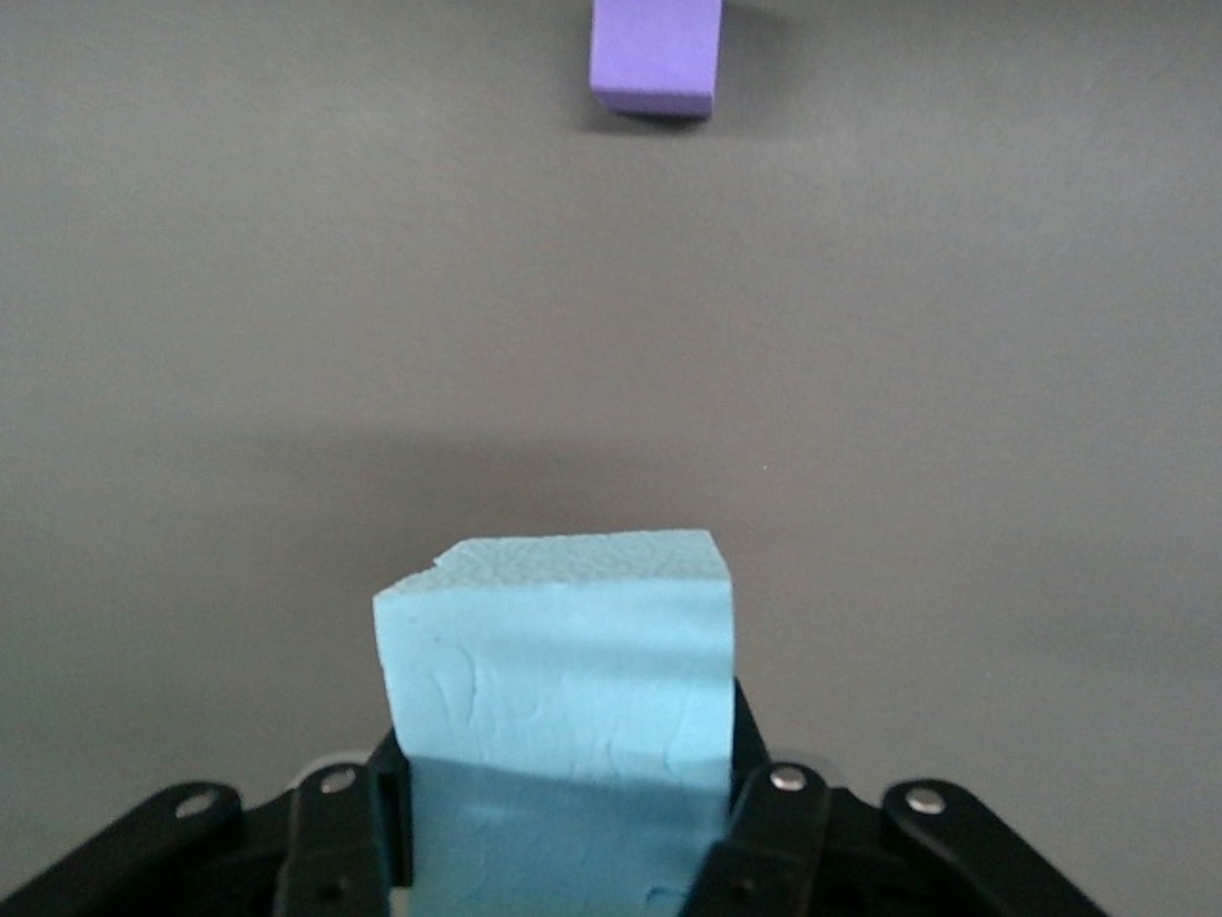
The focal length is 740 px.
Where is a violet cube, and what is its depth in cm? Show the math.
Pixel: (652, 46)
Endpoints: (593, 52), (716, 60)
Apparent span = sqrt((716 - 593)^2 + (60 - 52)^2) = 123 px
Physical span ≈ 6.0 cm
Distance from the camera = focal length * physical span / apparent span = 740 * 6.0 / 123 = 36.1 cm
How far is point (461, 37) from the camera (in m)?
0.420
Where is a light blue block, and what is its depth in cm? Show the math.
Pixel: (558, 669)
Endpoints: (395, 734), (733, 720)
Apparent span = sqrt((733 - 395)^2 + (734 - 720)^2) = 338 px
Physical span ≈ 6.5 cm
Distance from the camera = focal length * physical span / apparent span = 740 * 6.5 / 338 = 14.2 cm
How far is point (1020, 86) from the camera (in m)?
0.390
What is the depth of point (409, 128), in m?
0.436
